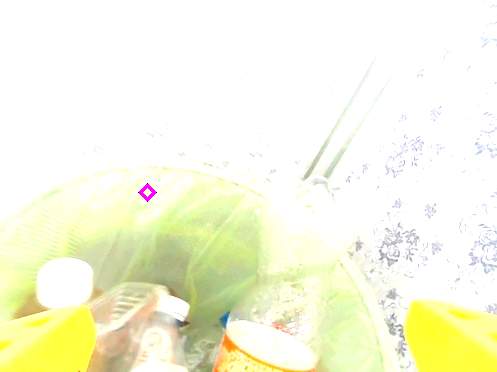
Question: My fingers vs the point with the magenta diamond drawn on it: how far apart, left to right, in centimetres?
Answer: Roughly 8.6 cm to the left.

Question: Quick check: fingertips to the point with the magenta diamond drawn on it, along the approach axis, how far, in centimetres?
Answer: About 18.3 cm along the axis.

